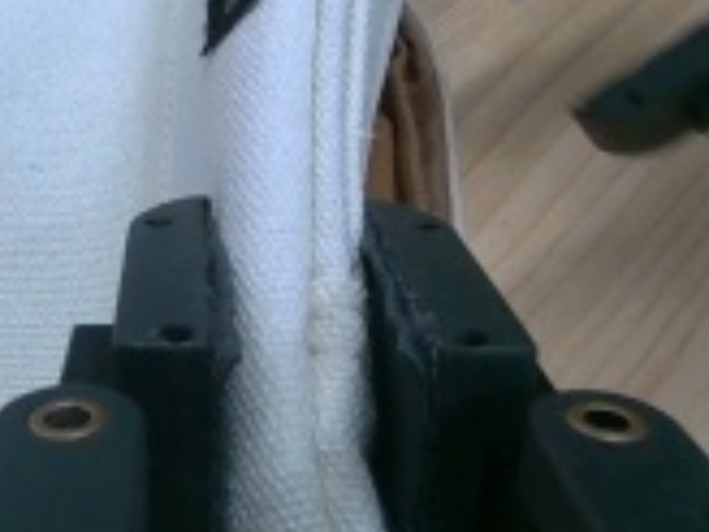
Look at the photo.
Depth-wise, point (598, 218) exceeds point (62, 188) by 59 millimetres.
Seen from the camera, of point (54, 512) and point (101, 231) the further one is point (101, 231).
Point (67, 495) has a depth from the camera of 65 millimetres.
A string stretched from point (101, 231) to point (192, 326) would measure 98 millimetres.
